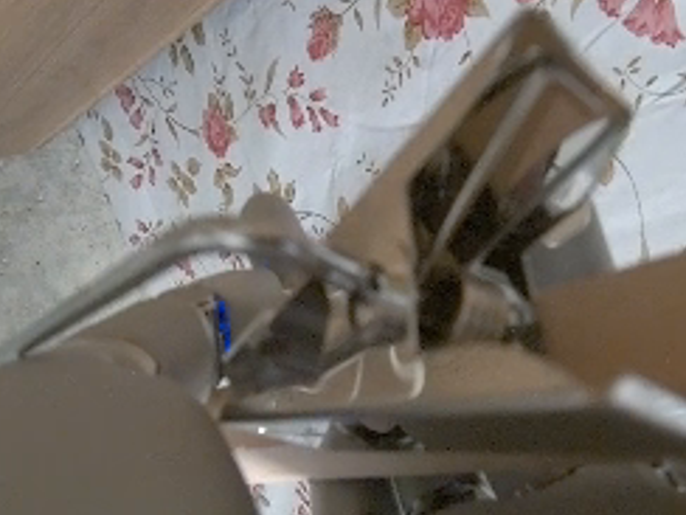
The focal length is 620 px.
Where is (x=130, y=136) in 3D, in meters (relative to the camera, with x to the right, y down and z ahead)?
(-0.264, -0.134, 0.822)

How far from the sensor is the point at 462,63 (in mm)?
498

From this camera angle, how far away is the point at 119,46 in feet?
2.115

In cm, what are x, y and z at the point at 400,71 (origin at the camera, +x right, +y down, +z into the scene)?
(4.9, -13.7, 53.6)

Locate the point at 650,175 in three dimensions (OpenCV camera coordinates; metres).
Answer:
(0.206, -0.048, 0.417)

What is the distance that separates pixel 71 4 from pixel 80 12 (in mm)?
19

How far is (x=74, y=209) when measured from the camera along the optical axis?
927mm

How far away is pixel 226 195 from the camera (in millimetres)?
729

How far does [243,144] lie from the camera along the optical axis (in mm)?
689

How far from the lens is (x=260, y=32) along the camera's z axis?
0.634 m

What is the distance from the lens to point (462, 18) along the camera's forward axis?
1.606 feet

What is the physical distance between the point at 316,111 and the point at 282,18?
82mm

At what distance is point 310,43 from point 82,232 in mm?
501

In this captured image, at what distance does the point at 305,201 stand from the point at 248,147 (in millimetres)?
90

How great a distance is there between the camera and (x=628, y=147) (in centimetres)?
42.4

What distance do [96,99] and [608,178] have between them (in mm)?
595

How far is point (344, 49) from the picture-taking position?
1.878ft
